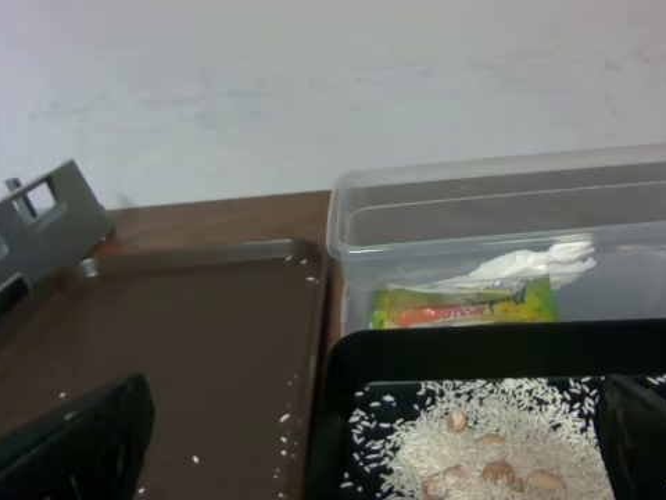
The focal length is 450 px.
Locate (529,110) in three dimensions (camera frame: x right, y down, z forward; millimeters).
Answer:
(241, -171, 533)

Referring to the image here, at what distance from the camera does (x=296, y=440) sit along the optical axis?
28.2 centimetres

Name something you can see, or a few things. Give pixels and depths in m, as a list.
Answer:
- green-and-orange wrapper (462, 302): 0.317 m

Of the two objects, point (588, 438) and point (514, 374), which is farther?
point (514, 374)

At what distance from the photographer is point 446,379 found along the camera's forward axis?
305mm

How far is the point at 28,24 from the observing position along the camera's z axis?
55.3cm

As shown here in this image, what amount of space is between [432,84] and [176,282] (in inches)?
14.44

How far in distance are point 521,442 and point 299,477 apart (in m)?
0.130

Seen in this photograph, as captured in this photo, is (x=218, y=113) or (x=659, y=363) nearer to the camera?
(x=659, y=363)

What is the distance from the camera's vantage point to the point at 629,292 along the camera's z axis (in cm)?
31.4

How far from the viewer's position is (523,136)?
549 mm

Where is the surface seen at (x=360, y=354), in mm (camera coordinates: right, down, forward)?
(19, 70, 303)

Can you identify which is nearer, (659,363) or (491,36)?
(659,363)

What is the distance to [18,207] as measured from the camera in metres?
0.478

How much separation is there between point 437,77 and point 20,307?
50.2 centimetres

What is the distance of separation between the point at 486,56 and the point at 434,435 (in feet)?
1.415

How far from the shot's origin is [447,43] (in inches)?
20.01

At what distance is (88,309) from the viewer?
44.6 centimetres
